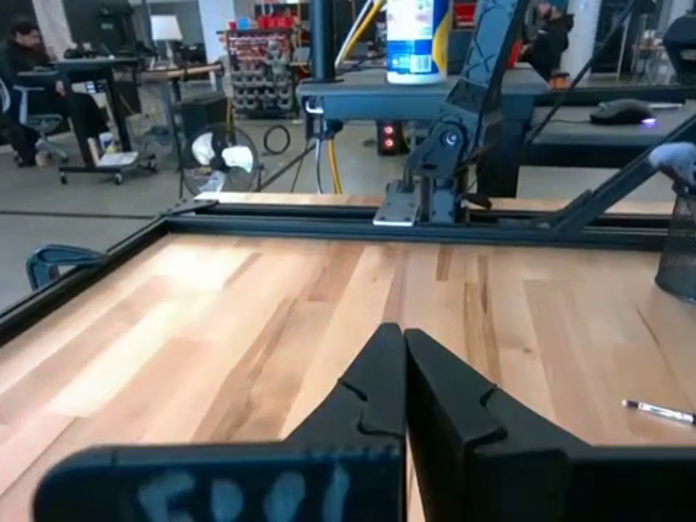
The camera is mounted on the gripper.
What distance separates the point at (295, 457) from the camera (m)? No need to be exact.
0.04 metres.
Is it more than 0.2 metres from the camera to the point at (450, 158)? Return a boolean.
True
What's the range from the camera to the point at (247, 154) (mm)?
3105 millimetres.
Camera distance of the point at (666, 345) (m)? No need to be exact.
0.36 metres.
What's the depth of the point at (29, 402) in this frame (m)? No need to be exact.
0.35 metres.
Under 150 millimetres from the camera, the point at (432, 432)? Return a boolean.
True
